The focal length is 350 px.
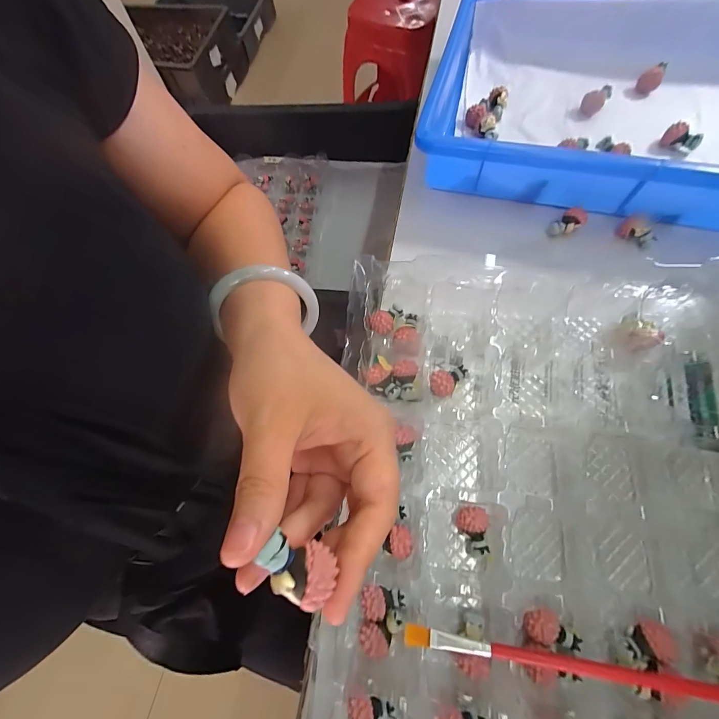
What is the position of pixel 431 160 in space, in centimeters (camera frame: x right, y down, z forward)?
(6.2, -17.3, 31.0)

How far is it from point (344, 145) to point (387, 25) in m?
0.570

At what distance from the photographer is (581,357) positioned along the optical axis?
27.5 centimetres

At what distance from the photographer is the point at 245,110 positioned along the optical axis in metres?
0.683

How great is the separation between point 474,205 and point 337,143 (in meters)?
0.481

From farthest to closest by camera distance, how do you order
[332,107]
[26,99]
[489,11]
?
1. [332,107]
2. [489,11]
3. [26,99]

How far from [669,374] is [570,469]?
0.104 m

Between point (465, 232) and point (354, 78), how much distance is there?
1179mm

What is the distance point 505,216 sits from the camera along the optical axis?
1.106 ft

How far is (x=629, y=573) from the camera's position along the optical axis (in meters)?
0.221

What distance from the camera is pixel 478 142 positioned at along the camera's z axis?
0.284 metres

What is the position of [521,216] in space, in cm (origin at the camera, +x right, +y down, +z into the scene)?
(15.0, -13.3, 33.2)

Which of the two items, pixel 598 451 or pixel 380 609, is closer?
pixel 380 609

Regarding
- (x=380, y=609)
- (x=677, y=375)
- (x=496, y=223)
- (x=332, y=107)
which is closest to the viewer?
(x=380, y=609)

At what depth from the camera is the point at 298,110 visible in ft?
2.160

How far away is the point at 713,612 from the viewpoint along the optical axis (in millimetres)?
208

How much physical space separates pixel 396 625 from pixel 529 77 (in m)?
0.519

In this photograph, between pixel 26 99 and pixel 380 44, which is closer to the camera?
pixel 26 99

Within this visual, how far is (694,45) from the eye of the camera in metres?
0.363

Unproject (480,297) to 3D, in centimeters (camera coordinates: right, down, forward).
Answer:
(10.1, -5.2, 29.8)

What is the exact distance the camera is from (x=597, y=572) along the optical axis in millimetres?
223

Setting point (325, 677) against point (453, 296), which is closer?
point (325, 677)

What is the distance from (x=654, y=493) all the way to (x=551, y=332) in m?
0.129
